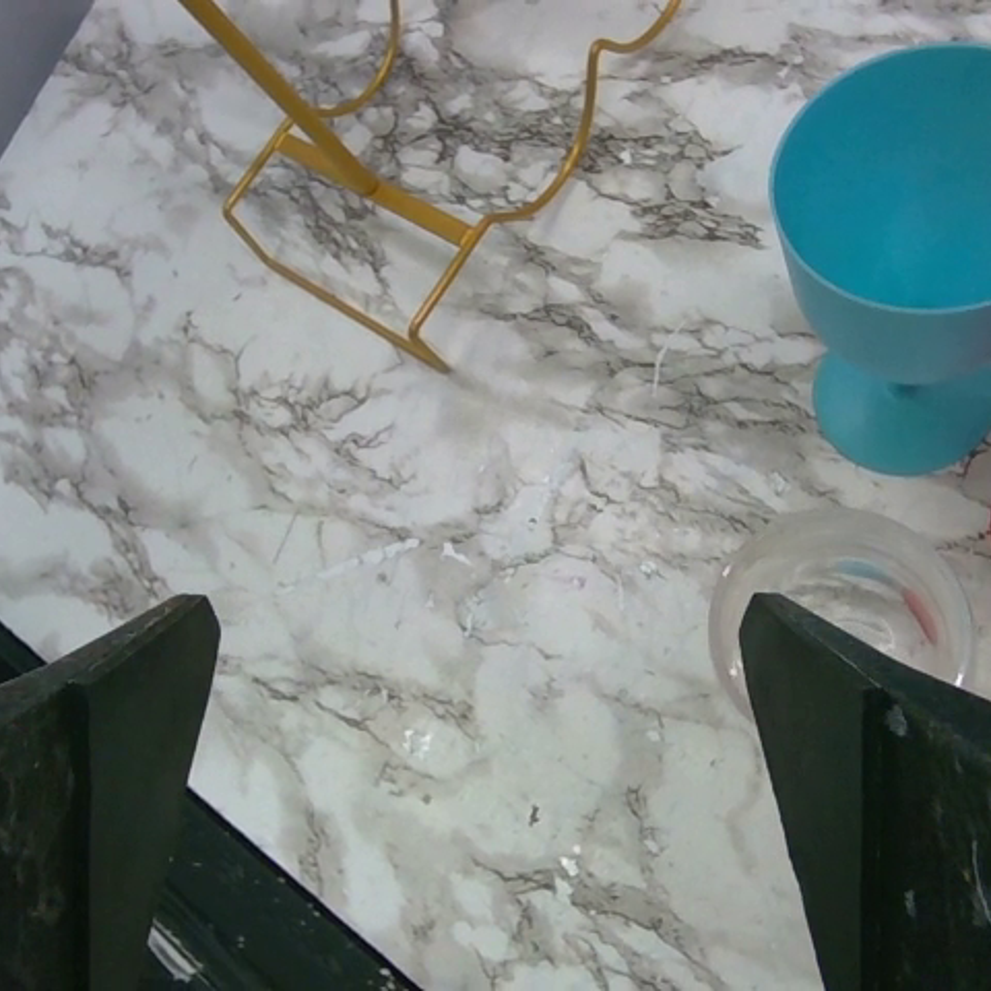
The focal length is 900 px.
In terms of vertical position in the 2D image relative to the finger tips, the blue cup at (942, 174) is further up.
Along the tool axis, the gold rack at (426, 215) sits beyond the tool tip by 307 millimetres.
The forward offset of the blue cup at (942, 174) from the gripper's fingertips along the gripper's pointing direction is 176 millimetres.
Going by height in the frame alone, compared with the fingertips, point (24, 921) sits lower.
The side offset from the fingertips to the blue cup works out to 140 millimetres right.
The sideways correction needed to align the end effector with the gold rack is 36 millimetres left.
